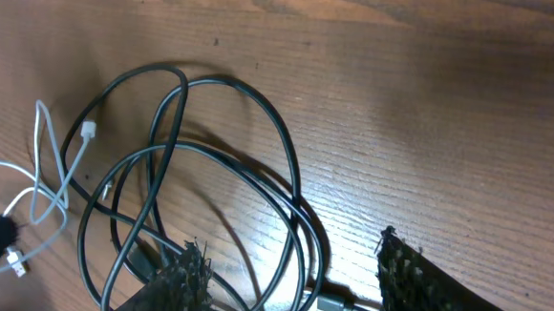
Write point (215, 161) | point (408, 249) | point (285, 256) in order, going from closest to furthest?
point (408, 249), point (285, 256), point (215, 161)

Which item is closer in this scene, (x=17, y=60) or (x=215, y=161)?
(x=215, y=161)

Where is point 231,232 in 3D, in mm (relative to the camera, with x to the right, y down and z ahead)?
(-34, 57, 231)

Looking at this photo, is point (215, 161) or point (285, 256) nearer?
point (285, 256)

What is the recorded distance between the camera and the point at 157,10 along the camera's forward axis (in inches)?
9.59

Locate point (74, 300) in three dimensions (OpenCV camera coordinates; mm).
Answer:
(-201, 144, 309)

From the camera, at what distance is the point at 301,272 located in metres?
0.202

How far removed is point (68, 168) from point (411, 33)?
31.3 centimetres

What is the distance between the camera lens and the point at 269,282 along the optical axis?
220 millimetres

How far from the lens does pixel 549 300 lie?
0.157 metres

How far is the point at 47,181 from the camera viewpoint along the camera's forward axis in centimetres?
31.2

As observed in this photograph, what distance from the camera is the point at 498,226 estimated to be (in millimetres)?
163

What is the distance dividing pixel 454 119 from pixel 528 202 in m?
0.056

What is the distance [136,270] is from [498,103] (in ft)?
0.939

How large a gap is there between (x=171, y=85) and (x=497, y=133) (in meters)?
0.220

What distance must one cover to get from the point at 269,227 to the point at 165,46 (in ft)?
0.526

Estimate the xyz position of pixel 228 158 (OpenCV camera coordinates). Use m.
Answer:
(-0.034, 0.002, 0.221)

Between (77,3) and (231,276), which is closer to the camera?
(231,276)

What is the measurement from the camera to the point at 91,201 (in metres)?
0.258

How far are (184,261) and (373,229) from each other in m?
0.138

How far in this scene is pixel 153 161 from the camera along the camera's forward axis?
0.254 meters

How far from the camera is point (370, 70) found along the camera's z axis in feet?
0.603

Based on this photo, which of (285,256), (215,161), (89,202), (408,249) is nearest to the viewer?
(408,249)
